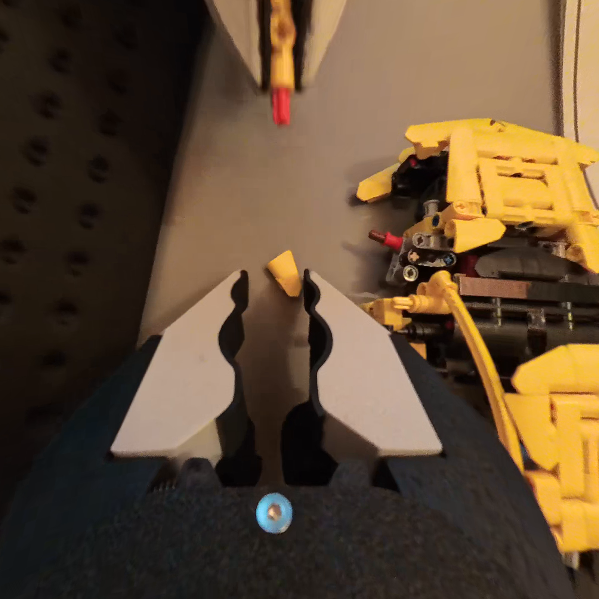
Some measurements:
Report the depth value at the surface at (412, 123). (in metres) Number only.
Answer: 0.180
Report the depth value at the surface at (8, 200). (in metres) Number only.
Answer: 0.116
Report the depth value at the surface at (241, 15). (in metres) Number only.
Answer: 0.072
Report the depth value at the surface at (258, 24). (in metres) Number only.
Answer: 0.074
